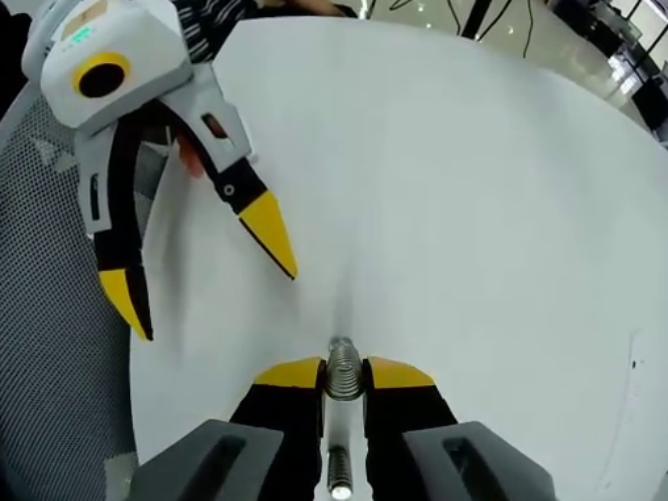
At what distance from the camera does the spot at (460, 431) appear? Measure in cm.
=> 5.3cm or so.
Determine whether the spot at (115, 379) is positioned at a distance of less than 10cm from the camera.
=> no
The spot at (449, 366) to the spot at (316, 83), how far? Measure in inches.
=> It comes to 11.7in.
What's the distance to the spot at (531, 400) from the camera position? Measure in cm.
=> It's about 17.6cm away.
